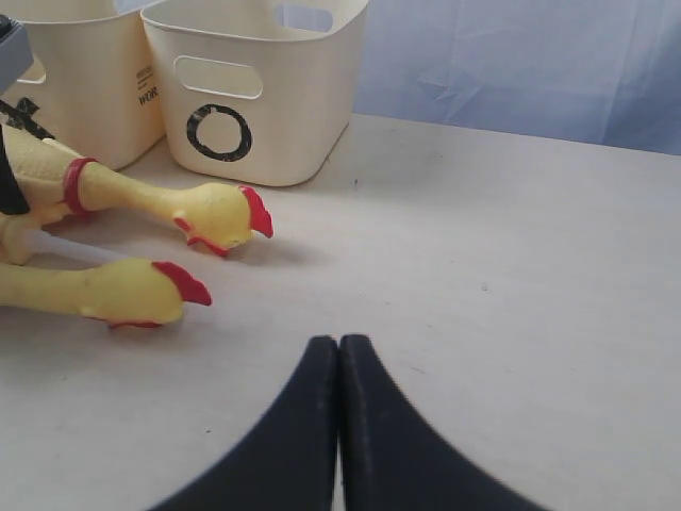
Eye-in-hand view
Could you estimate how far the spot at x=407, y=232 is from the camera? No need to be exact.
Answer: It's about 18 in away.
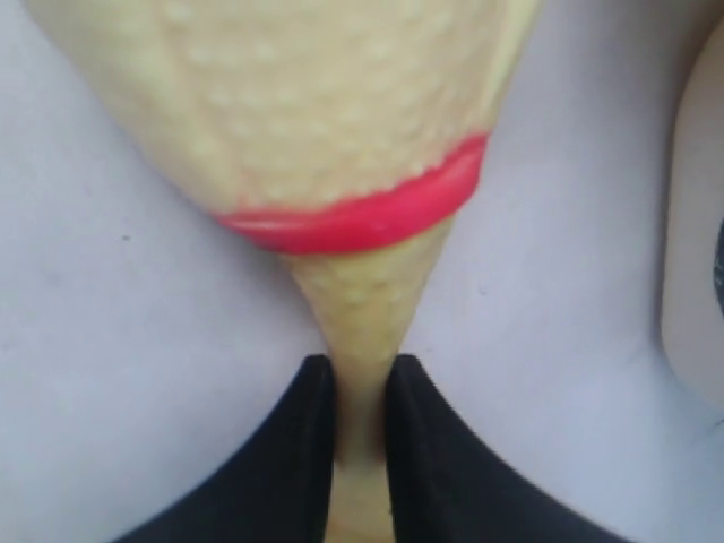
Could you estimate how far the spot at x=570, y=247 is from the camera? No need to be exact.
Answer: It's about 7 in away.
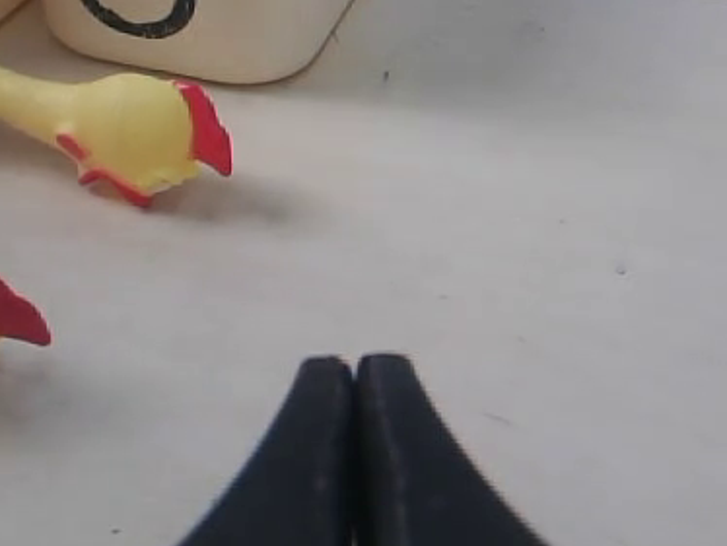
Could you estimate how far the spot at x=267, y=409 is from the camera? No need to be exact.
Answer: It's about 14 in away.
